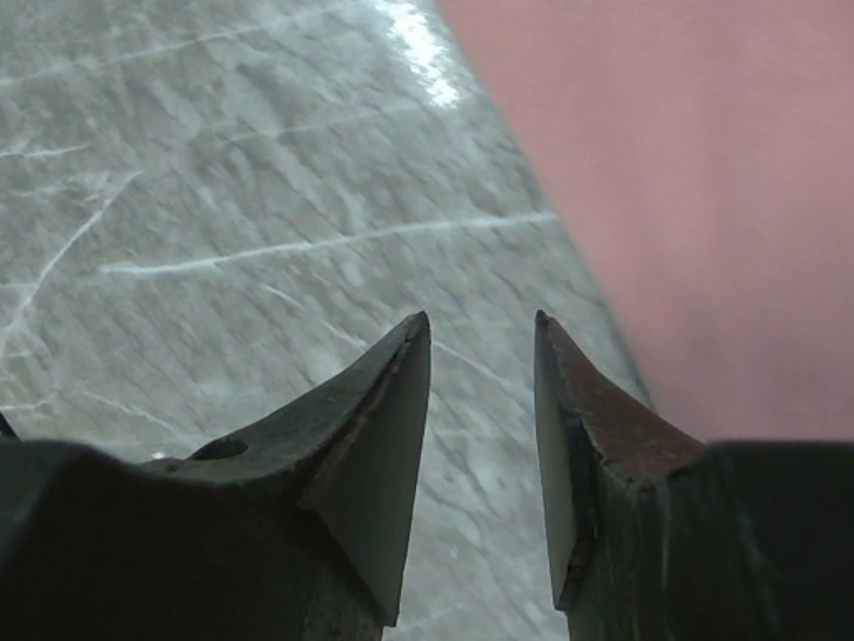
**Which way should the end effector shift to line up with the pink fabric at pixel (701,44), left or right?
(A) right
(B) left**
A

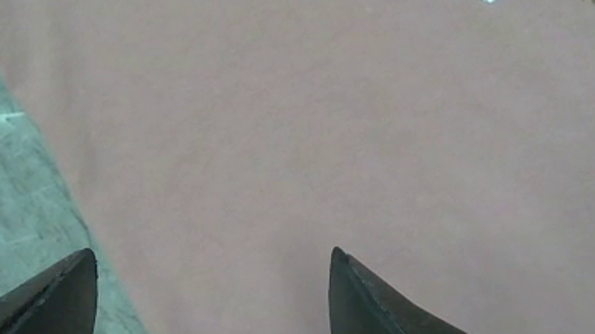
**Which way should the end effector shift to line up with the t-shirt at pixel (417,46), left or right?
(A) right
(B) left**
A

